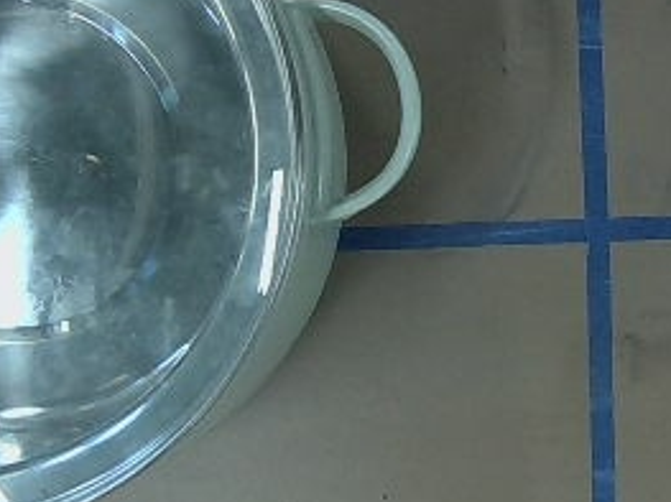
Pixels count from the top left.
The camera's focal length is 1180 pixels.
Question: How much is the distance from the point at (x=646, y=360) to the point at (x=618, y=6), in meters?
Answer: 0.149

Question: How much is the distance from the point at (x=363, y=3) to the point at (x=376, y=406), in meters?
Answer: 0.168

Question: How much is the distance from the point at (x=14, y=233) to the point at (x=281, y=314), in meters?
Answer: 0.126

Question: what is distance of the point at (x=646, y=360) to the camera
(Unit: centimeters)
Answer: 48.5

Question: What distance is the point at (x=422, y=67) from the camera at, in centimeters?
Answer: 48.8

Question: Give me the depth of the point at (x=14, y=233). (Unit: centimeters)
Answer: 46.1

